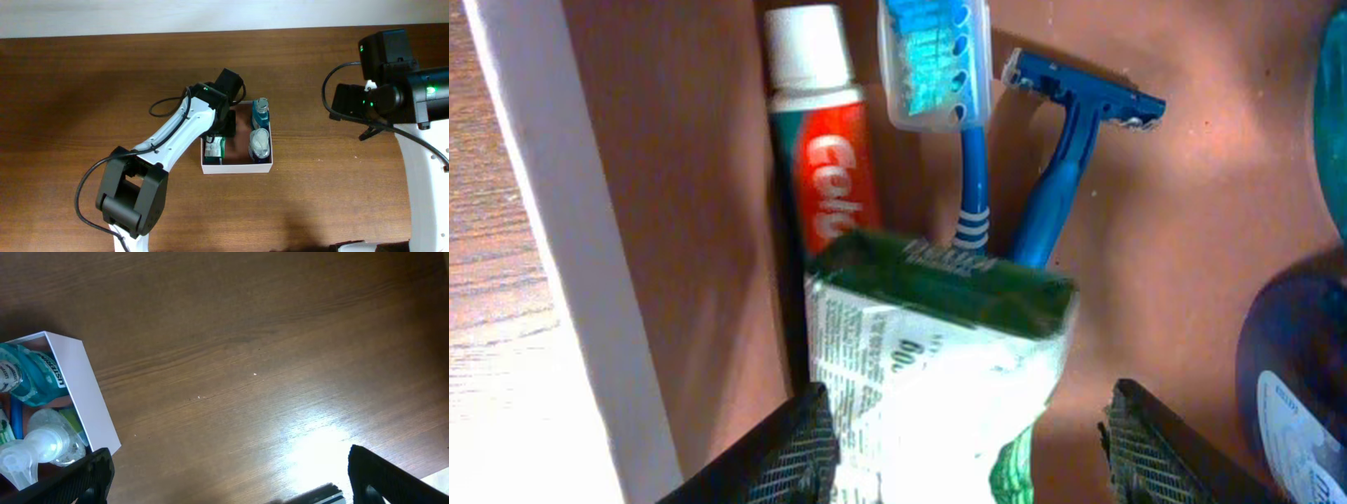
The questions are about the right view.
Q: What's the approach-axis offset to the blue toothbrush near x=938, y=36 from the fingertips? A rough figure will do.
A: around 6cm
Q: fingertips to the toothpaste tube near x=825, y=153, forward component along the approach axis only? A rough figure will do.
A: around 6cm
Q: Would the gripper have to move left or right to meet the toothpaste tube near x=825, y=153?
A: left
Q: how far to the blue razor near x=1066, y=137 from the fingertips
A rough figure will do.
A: around 8cm
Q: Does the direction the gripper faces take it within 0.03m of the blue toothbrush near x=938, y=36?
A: no
